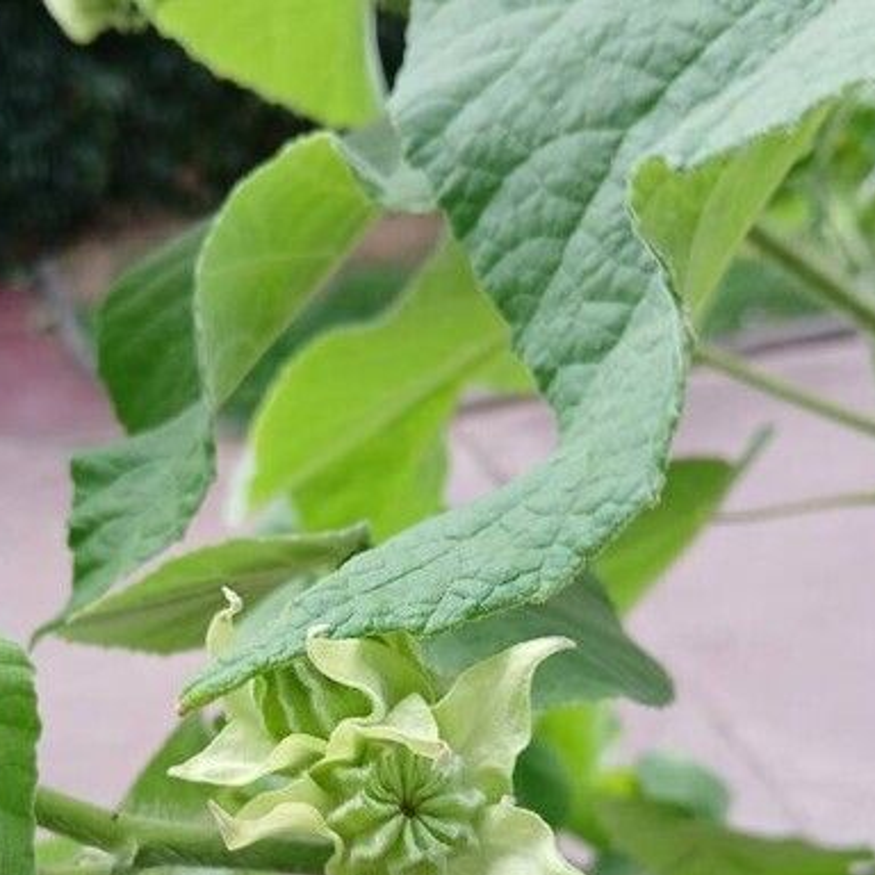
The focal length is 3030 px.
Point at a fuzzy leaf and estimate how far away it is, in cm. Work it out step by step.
Pixel: (203, 586)
Endpoints: (64, 639), (365, 529)
Size in pixels = sqrt((365 - 64)^2 + (639 - 529)^2) = 320 px
Actual size: about 4.3 cm
Depth = focal length * actual size / size in pixels = 3030 * 4.3 / 320 = 40.7 cm
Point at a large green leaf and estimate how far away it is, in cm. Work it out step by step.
Pixel: (224, 336)
Endpoints: (64, 614), (324, 135)
Size in pixels = sqrt((324 - 64)^2 + (614 - 135)^2) = 545 px
Actual size: about 7.7 cm
Depth = focal length * actual size / size in pixels = 3030 * 7.7 / 545 = 42.8 cm
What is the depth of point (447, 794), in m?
0.334
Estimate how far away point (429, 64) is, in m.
0.362
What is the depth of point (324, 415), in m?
0.545
